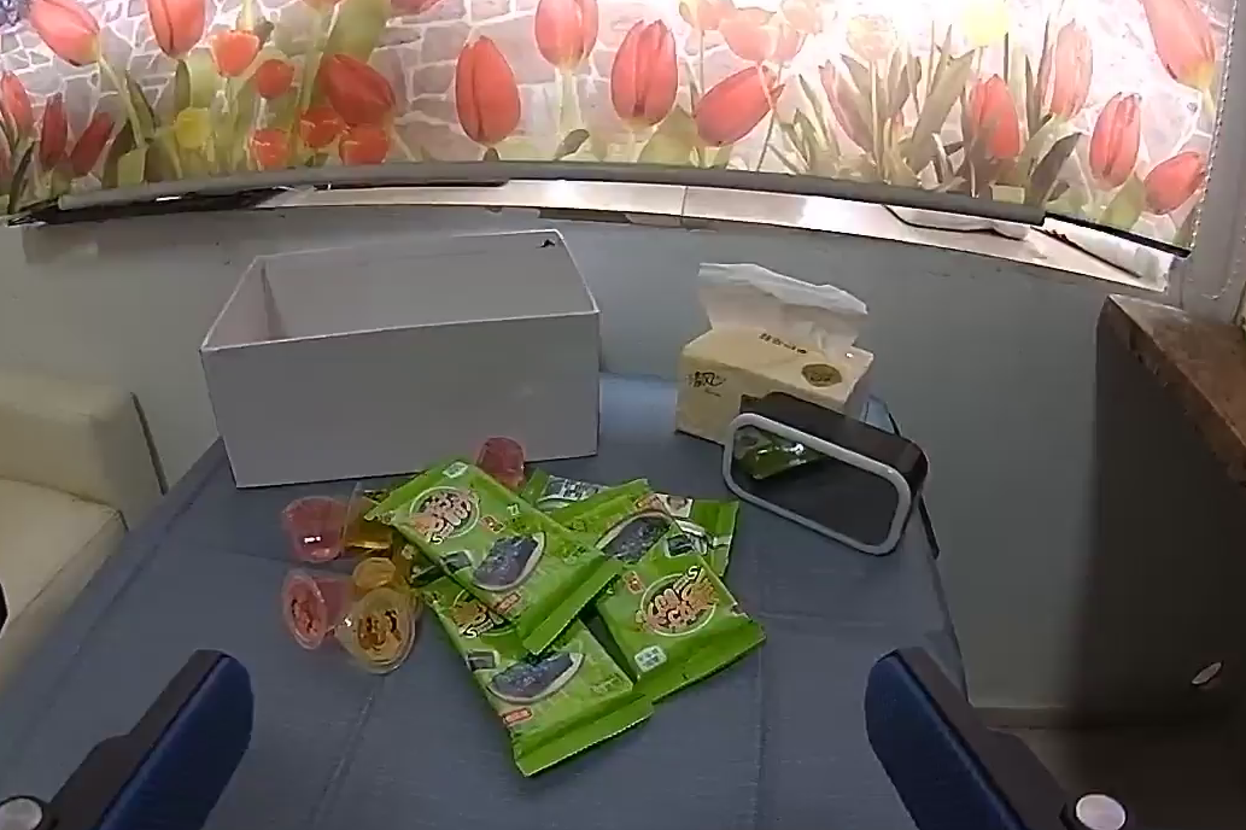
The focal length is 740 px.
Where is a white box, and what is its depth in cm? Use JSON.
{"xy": [367, 358], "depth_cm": 50.1}
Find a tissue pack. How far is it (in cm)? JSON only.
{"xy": [782, 332], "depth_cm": 54.5}
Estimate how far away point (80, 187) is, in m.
0.731
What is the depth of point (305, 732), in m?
0.362
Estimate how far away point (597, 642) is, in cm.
39.8
